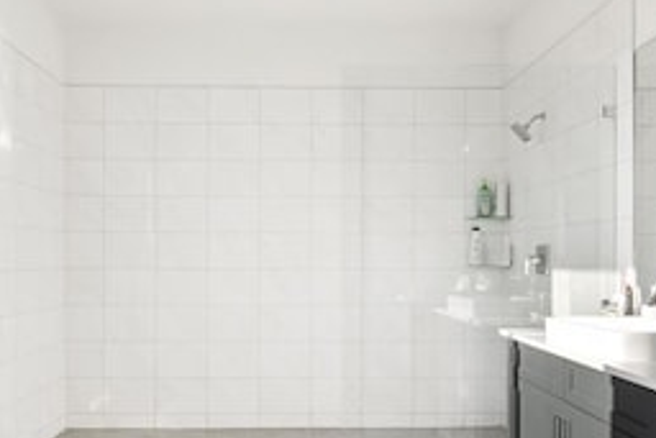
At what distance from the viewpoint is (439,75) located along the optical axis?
420 cm

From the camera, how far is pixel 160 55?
5.53 m

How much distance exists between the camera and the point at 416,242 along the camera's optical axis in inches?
124

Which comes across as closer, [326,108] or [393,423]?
[393,423]

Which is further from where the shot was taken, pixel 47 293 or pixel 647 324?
pixel 47 293

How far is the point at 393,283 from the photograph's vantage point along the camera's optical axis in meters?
3.98

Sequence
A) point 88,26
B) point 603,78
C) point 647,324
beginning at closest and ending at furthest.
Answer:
point 647,324 < point 603,78 < point 88,26

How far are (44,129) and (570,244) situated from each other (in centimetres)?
297

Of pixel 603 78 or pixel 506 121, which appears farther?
pixel 506 121

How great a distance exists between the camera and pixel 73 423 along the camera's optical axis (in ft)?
17.7

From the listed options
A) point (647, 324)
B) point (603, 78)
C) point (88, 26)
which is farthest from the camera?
point (88, 26)

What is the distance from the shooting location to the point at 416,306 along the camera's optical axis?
392 centimetres

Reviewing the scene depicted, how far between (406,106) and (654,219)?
1.55 metres

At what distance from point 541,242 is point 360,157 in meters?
1.11

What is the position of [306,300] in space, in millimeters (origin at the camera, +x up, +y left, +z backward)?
(-509, 133, -5492)

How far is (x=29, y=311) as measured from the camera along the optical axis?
4.77 m

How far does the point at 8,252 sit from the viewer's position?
4.47 meters

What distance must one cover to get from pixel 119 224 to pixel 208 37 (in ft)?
4.16

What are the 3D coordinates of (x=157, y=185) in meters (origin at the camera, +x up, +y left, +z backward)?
(0.20, 1.04, -5.50)

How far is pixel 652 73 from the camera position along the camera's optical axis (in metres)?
3.30

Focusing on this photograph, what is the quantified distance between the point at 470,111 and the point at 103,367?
2.88 meters

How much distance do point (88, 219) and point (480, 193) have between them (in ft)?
8.32

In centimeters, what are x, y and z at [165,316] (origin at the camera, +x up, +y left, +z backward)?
(-60, 100, -547)
